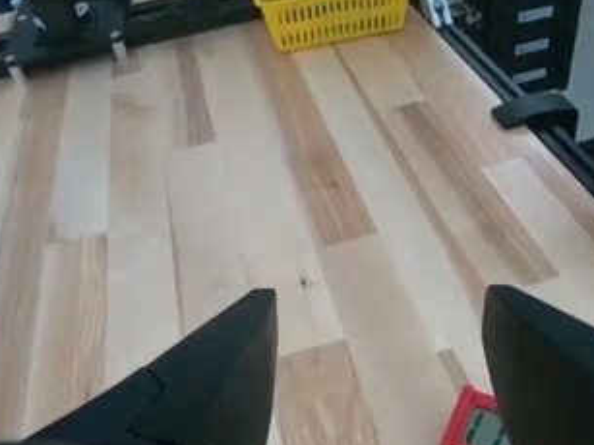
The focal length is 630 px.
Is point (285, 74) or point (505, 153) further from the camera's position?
point (285, 74)

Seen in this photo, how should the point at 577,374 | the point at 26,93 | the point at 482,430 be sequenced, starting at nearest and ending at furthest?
the point at 577,374
the point at 482,430
the point at 26,93

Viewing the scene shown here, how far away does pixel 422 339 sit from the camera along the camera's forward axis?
0.34m

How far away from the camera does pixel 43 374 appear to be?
14.42 inches

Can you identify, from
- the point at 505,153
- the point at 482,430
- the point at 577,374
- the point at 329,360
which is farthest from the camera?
the point at 505,153

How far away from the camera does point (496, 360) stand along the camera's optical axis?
3.89 inches

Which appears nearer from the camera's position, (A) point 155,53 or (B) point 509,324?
(B) point 509,324

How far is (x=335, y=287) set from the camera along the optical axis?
0.38 metres

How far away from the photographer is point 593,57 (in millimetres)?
2179

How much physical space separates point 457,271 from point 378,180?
0.339 feet

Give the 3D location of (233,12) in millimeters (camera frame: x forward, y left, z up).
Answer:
(684, 69, 230)

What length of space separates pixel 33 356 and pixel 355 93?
326mm

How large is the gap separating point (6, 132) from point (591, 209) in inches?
19.63

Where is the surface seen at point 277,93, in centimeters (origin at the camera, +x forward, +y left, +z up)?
(56.4, 1.7, 11.6)

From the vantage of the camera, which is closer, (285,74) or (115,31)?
(285,74)

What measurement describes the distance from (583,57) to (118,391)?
8.020 ft

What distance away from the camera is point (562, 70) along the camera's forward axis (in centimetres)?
80.5

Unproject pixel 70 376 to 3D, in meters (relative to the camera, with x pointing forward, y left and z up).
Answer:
(0.362, 0.127, -0.086)

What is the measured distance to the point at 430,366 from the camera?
0.33 meters

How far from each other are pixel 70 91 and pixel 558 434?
24.58 inches

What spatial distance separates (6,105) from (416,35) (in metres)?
0.41

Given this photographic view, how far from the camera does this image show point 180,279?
16.02 inches

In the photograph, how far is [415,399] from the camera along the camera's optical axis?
0.32 metres
